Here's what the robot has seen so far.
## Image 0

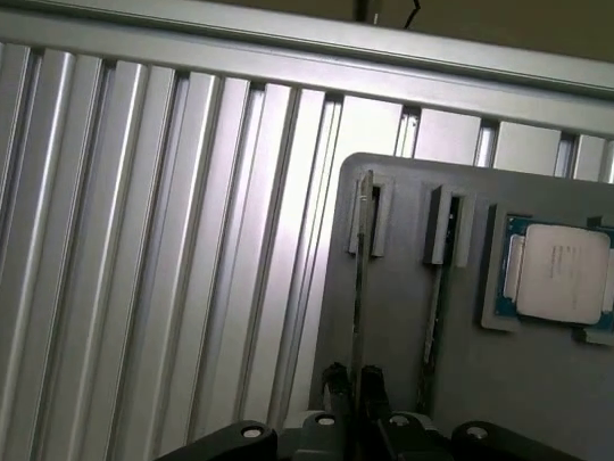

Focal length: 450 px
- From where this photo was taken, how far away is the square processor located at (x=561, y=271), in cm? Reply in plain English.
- The square processor located at (x=561, y=271) lies at roughly 19.9 cm from the camera.
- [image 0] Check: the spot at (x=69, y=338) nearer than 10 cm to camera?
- no
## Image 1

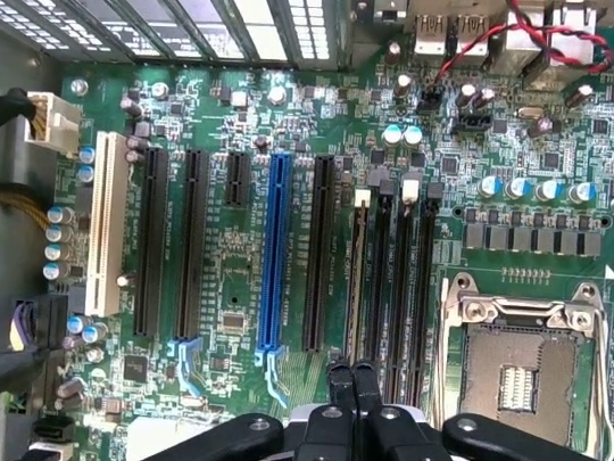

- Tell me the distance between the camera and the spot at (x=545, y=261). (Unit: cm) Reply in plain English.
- As far as I can tell, the spot at (x=545, y=261) is 20.1 cm from the camera.
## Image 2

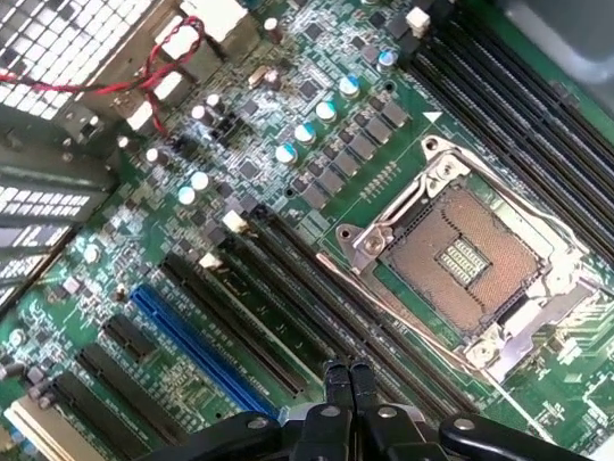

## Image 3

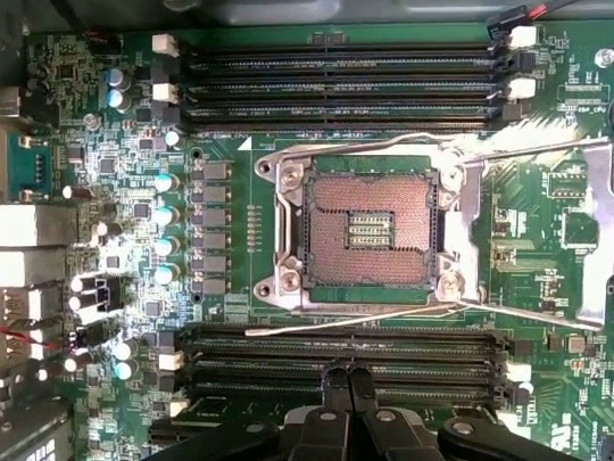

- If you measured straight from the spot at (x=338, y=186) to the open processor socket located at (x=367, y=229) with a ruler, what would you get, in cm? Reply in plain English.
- Going straight from the spot at (x=338, y=186) to the open processor socket located at (x=367, y=229) covers 2.3 cm.
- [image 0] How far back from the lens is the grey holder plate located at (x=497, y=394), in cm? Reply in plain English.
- The photo places the grey holder plate located at (x=497, y=394) at a depth of 20.9 cm.
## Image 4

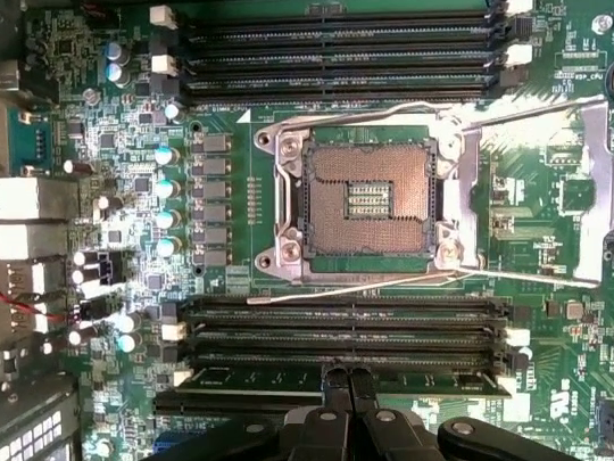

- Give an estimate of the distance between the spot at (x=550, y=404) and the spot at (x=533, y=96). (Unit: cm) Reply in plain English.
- The 3D distance between the spot at (x=550, y=404) and the spot at (x=533, y=96) comes to 13.7 cm.
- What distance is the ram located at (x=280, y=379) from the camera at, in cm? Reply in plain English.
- From where the picture was taken, the ram located at (x=280, y=379) is about 19.0 cm away.
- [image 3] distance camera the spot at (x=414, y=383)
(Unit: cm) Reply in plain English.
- Looking through the camera, the spot at (x=414, y=383) is about 19.5 cm away.
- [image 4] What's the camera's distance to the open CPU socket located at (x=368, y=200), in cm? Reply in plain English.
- Looking through the camera, the open CPU socket located at (x=368, y=200) is about 20.1 cm away.
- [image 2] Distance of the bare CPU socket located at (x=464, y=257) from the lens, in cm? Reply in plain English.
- From where the picture was taken, the bare CPU socket located at (x=464, y=257) is about 20.1 cm away.
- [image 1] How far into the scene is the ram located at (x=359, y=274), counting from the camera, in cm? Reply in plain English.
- From the lens, the ram located at (x=359, y=274) is about 20.4 cm away.
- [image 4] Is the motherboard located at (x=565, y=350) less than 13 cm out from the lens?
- no
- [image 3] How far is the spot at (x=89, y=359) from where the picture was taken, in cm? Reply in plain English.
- The photo places the spot at (x=89, y=359) at a depth of 21.1 cm.
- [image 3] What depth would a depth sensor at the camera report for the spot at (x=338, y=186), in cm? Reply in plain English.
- The z-distance from the camera to the spot at (x=338, y=186) is 19.8 cm.
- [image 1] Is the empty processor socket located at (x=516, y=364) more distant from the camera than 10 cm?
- yes
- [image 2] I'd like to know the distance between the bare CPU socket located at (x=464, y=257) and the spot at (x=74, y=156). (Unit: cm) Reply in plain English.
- From the bare CPU socket located at (x=464, y=257) to the spot at (x=74, y=156) it is 18.0 cm.
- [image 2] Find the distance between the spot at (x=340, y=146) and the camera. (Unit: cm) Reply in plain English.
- Along the camera's viewing axis, the spot at (x=340, y=146) is 20.6 cm out.
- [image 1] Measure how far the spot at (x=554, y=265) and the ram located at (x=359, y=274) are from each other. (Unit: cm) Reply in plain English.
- The actual distance between the spot at (x=554, y=265) and the ram located at (x=359, y=274) is close to 8.9 cm.
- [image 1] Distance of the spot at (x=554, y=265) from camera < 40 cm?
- yes
